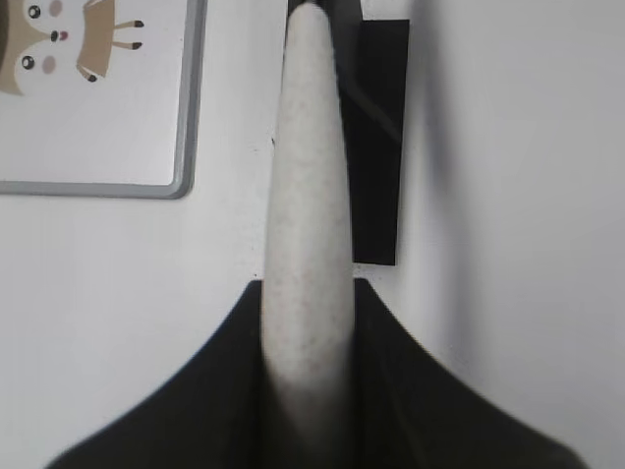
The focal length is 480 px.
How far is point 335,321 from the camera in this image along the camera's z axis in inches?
3.56

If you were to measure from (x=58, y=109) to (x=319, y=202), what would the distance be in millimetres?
313

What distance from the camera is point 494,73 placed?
0.973 feet

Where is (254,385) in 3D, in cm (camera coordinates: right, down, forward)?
(-1.0, 2.6, 8.3)

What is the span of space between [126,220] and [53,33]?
147 millimetres

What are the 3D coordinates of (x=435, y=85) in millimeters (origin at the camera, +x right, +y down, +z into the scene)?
(78, -94, 302)

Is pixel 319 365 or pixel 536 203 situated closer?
pixel 319 365

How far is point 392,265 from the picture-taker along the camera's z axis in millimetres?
300

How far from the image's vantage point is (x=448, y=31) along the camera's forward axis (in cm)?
30.3

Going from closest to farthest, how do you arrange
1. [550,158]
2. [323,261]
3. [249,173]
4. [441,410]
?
[441,410] < [323,261] < [550,158] < [249,173]

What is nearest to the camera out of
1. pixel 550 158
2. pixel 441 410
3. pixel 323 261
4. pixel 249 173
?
pixel 441 410

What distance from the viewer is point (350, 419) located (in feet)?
0.293

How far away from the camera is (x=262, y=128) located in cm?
31.9

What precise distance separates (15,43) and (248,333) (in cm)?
36.4

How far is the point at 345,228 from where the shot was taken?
0.100 meters

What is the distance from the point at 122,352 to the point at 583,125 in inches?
12.73

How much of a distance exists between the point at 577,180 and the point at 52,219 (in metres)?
0.343

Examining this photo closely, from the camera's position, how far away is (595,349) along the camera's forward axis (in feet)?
0.914

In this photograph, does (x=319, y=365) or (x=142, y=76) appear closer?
(x=319, y=365)

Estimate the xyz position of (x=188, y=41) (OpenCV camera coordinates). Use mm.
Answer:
(-85, -131, 326)

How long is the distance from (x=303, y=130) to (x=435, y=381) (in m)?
0.057

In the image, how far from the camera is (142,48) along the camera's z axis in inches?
13.05

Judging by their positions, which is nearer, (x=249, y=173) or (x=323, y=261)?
(x=323, y=261)
